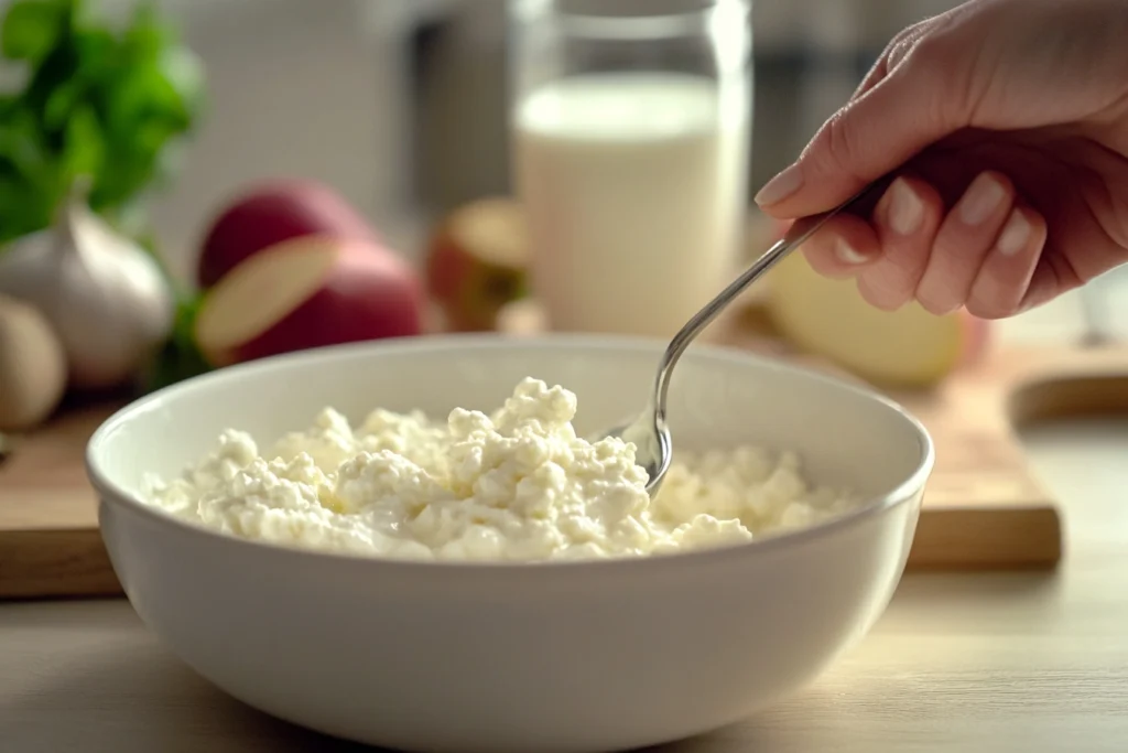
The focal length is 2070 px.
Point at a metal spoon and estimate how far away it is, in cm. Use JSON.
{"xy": [654, 411], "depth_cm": 48.2}
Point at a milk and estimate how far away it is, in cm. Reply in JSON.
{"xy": [630, 195], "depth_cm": 66.0}
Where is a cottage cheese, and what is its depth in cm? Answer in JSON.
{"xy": [485, 491], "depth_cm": 41.6}
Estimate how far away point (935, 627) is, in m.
0.473
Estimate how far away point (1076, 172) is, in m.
0.490
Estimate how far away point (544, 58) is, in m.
0.673
